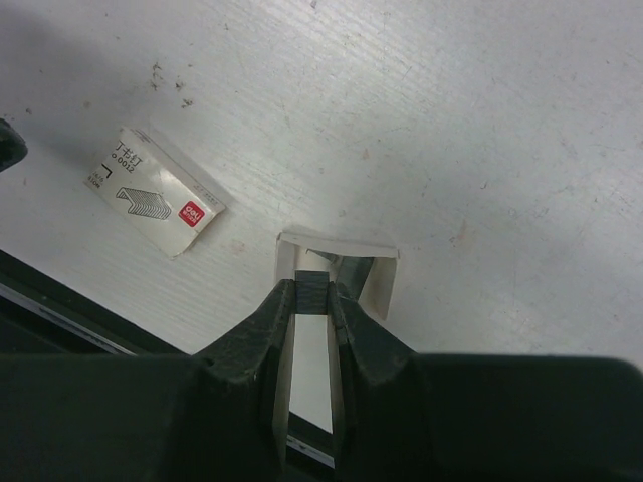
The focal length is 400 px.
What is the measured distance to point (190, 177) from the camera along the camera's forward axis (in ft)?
0.571

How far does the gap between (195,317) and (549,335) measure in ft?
0.553

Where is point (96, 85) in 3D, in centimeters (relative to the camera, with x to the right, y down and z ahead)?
(-9.7, -6.7, 17.0)

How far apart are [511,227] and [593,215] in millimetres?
32

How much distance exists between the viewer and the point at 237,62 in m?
0.161

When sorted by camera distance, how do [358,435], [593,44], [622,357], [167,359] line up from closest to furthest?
[167,359] → [358,435] → [593,44] → [622,357]

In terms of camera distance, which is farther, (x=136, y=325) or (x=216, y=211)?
(x=136, y=325)

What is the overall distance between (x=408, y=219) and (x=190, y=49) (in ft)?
0.378

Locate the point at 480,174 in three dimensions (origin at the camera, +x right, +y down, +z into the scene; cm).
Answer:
(6.7, -2.7, 16.3)

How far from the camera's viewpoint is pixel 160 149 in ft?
0.569

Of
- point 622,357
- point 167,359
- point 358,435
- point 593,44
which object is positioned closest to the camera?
point 167,359

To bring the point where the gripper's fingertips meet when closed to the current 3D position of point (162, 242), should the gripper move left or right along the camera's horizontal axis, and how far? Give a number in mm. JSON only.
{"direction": "left", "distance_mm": 64}

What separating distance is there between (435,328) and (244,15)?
0.519 ft

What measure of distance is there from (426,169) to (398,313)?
0.068m

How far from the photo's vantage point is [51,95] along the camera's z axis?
0.173 meters

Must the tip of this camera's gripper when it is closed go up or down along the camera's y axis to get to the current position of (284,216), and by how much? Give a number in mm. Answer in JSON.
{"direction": "up", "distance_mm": 29}

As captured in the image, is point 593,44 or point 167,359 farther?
point 593,44

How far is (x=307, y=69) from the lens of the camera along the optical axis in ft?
0.520

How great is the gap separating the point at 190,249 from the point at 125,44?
92 millimetres

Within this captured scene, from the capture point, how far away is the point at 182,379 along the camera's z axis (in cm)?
3.3

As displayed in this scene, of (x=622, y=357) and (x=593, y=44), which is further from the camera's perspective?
(x=622, y=357)

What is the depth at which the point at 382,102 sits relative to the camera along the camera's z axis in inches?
6.26

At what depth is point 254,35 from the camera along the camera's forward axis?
15.7 centimetres

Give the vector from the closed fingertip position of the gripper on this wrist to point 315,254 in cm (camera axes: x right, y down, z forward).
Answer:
(0.1, -1.2, 3.1)

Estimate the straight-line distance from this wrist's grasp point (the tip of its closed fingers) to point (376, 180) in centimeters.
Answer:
5.5

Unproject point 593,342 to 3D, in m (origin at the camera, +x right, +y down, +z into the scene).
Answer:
(0.125, 0.047, 0.178)

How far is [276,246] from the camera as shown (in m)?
0.181
